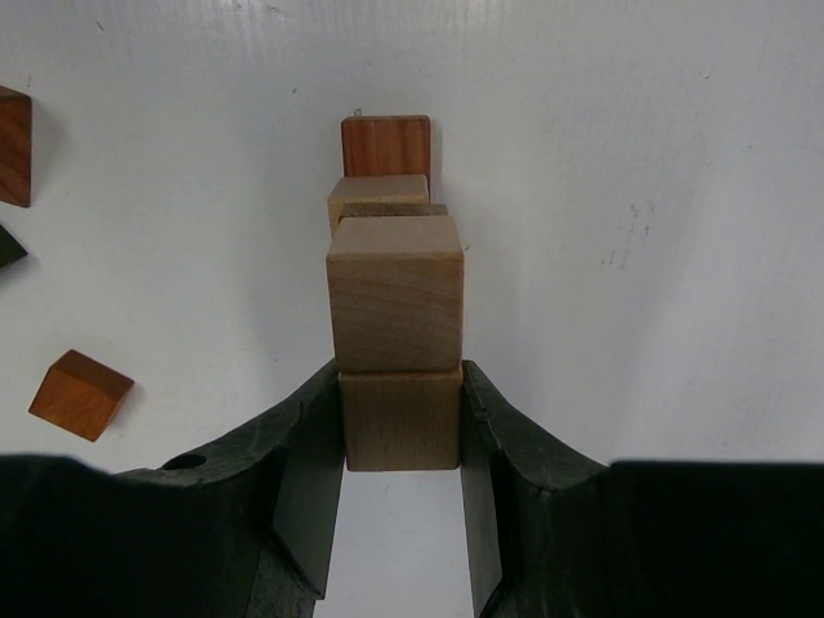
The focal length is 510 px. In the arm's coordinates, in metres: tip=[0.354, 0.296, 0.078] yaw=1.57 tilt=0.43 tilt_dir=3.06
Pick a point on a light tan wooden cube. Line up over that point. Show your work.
Light tan wooden cube: pixel (399, 419)
Going straight down, the gripper lands at: (404, 369)
Gap right in the picture: about 0.000 m
Gap up in the picture: about 0.001 m
Picture right, in the arm's axes = (cos(yaw), sin(yaw)) = (cos(1.57), sin(1.57)) = (0.001, 1.000)
Picture up, in the arm's axes = (-sin(yaw), cos(yaw)) = (-1.000, 0.001)
Move = gap right * picture right + gap up * picture up = 0.000 * (0.001, 1.000) + 0.001 * (-1.000, 0.001) = (-0.001, 0.000) m
Target = tip + move = (0.354, 0.296) + (-0.001, 0.000) = (0.353, 0.296) m
Length of the move = sqrt((-0.001)^2 + 0.000^2) = 0.001 m
Lined up to begin with (within 0.02 m)? 0.001 < 0.02, so yes
